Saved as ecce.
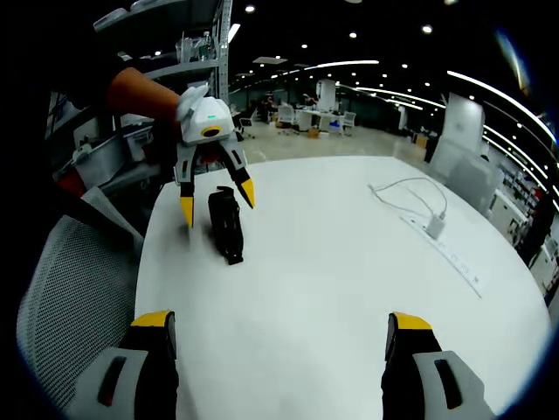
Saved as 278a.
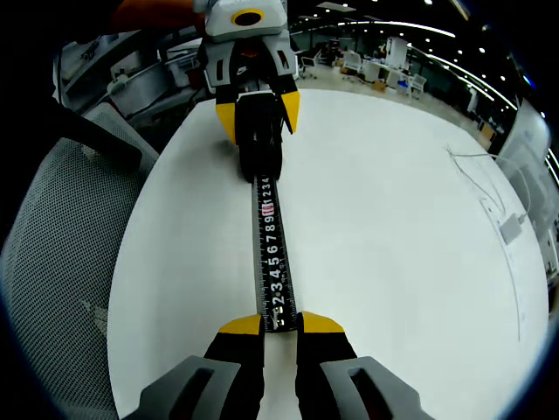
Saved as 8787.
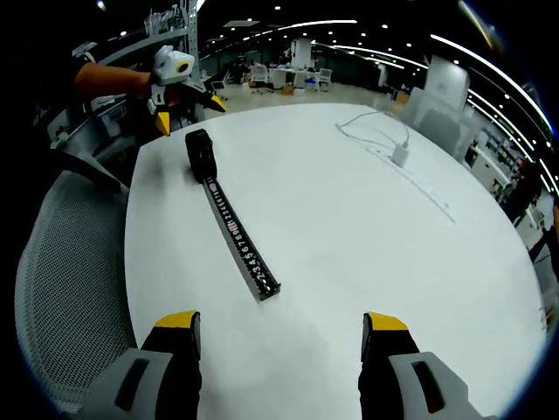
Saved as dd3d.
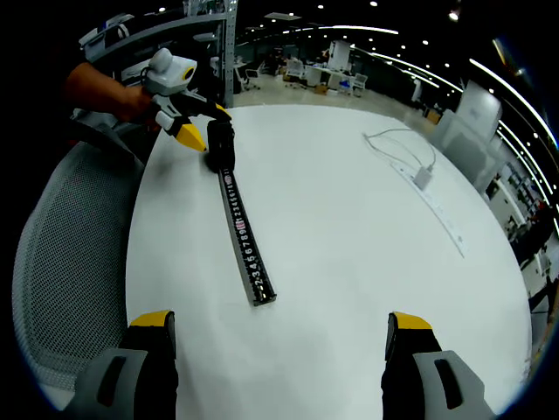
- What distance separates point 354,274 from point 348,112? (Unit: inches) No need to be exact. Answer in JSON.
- {"result_in": 23}
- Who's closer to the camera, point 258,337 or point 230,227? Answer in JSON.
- {"result": "point 258,337"}
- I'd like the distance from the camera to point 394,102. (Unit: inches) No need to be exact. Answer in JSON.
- {"result_in": 140}
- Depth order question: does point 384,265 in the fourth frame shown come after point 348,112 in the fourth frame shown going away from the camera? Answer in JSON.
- {"result": false}
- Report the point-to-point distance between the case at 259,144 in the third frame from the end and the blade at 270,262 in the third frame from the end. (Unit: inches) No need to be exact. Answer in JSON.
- {"result_in": 5}
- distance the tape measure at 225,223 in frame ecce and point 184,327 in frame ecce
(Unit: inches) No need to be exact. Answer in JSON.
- {"result_in": 6}
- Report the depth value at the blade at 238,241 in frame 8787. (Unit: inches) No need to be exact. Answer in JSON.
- {"result_in": 9}
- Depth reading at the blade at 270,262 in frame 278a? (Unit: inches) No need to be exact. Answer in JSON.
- {"result_in": 5}
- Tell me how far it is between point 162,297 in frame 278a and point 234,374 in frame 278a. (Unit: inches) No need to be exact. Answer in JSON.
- {"result_in": 5}
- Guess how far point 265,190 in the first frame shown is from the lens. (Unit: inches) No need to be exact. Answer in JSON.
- {"result_in": 17}
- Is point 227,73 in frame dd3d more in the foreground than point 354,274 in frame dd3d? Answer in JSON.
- {"result": false}
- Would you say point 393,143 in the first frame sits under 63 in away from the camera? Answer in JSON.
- {"result": false}
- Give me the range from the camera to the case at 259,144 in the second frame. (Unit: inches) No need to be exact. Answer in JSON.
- {"result_in": 7}
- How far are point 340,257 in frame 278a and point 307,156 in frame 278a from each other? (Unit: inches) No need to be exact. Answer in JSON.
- {"result_in": 5}
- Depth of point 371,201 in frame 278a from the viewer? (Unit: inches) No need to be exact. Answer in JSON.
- {"result_in": 7}
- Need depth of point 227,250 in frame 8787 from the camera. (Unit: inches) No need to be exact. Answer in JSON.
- {"result_in": 9}
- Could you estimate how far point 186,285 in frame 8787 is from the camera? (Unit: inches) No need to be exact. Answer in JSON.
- {"result_in": 7}
